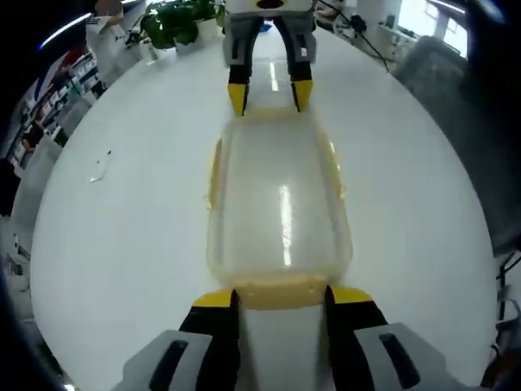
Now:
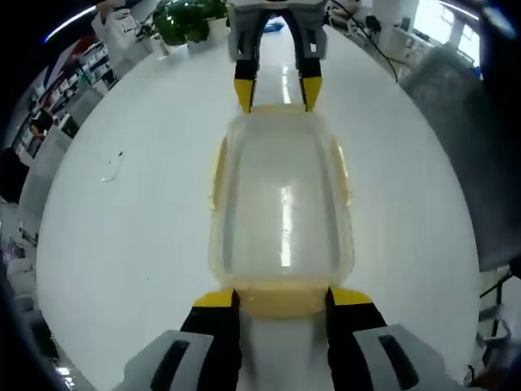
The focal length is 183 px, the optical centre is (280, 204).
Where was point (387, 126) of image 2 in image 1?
[384, 117]
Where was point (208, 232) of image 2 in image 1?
[204, 233]
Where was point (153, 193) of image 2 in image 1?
[142, 195]
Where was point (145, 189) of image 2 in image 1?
[133, 192]
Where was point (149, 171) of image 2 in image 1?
[138, 173]
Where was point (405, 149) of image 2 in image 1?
[404, 138]
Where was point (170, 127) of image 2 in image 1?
[159, 127]
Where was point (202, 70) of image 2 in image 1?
[192, 72]
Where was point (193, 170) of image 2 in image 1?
[185, 167]
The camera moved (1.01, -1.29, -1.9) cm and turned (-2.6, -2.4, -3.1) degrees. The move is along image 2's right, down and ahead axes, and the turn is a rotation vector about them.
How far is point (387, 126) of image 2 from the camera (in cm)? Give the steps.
In image 1: (384, 117)
Lens distortion: too large to triangulate
Depth by eye ≈ 23.4 cm
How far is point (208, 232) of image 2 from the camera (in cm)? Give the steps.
In image 1: (204, 233)
Lens distortion: too large to triangulate
Depth by eye ≈ 17.5 cm
